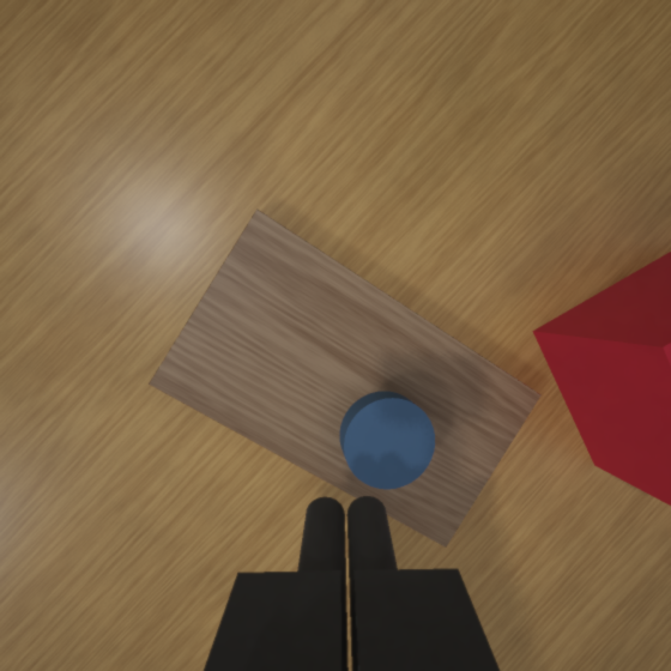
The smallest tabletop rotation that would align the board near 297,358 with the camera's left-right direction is 32°.
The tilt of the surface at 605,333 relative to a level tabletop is 89°.
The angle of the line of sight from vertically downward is 9°.
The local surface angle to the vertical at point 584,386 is 0°.
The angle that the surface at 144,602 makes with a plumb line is 90°.
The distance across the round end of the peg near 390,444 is 5 centimeters.
